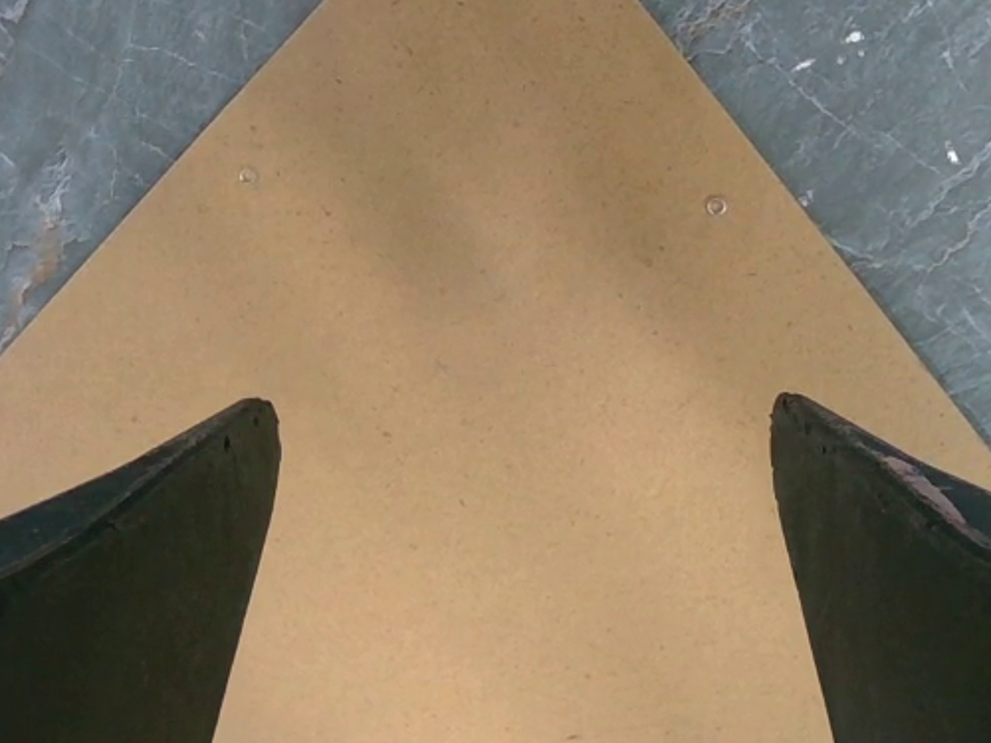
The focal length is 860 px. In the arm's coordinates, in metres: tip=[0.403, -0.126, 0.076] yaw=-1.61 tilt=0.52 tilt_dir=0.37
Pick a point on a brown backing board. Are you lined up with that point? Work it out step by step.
Brown backing board: pixel (427, 254)
Where the gripper would land: (576, 288)
Gap right in the picture ≈ -0.035 m
Gap up in the picture ≈ 0.007 m
Picture right, in the arm's axes = (cos(yaw), sin(yaw)) = (cos(-1.61), sin(-1.61)) = (-0.039, -0.999)
Picture up, in the arm's axes = (-sin(yaw), cos(yaw)) = (0.999, -0.039)
Move = gap right * picture right + gap up * picture up = -0.035 * (-0.039, -0.999) + 0.007 * (0.999, -0.039) = (0.008, 0.035) m
New position = tip + move = (0.403, -0.126) + (0.008, 0.035) = (0.411, -0.091) m
Distance to move = sqrt(0.008^2 + 0.035^2) = 0.036 m
Lined up (within 0.02 m)? 0.036 >= 0.02, so no
